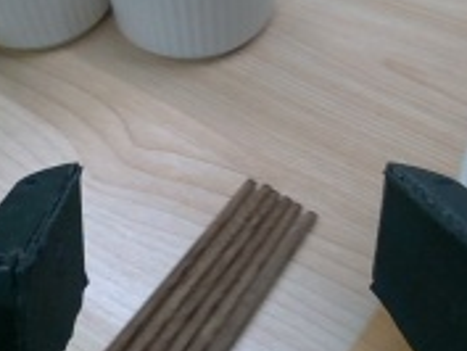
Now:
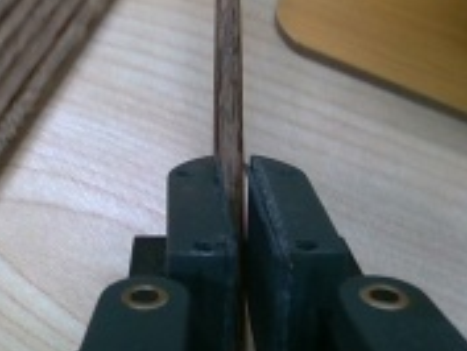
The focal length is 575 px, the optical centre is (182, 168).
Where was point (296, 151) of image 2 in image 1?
out of view
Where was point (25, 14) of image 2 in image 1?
[153, 334]
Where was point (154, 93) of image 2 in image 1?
out of view
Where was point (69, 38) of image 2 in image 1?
out of view
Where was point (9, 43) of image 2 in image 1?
out of view
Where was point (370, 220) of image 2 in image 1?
out of view
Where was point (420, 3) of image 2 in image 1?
out of view
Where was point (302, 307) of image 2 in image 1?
on the gripper
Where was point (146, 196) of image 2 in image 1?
out of view
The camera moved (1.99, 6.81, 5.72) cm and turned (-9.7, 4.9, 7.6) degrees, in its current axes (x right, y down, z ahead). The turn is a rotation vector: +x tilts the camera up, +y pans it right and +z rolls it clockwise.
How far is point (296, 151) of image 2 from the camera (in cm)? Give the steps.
In image 1: out of view, so can't triangulate
Estimated depth ≈ 13.5 cm
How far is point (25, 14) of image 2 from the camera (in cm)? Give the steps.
In image 1: (153, 334)
Lens distortion: small
Without the rotation = (153, 334) rotated by (9.7, -4.9, -7.6) degrees = (121, 239)
Shift in y = 239 − 14 = 225 px
Pixels from centre = 239 − 168 = 71 px
Depth = (focal length × move down − pixels from centre × move ahead) ÷ shift = (575 × 6.81 − 71 × 5.72) ÷ 225 = (3915.75 − 406.12) ÷ 225 = 3509.63 ÷ 225 = 15.6 cm
